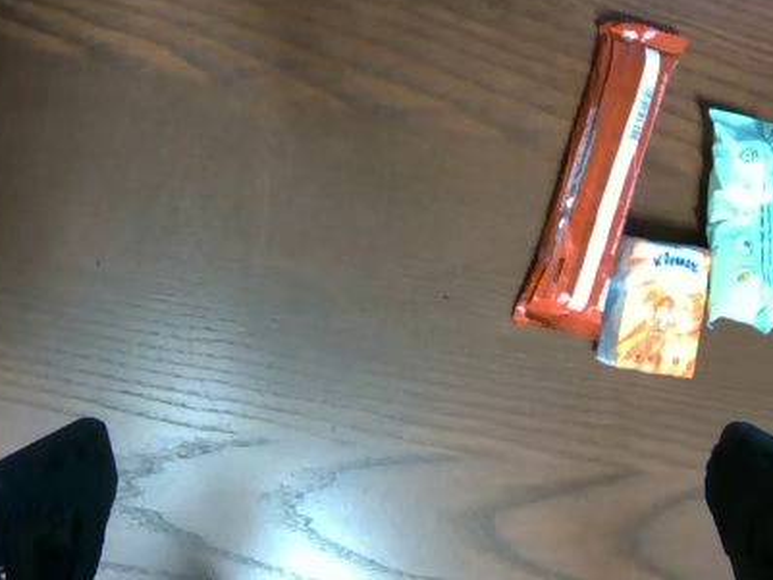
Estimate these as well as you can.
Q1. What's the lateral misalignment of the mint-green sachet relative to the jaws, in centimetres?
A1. Right by 19.6 centimetres.

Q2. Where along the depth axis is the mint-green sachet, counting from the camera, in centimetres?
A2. 34.2 centimetres.

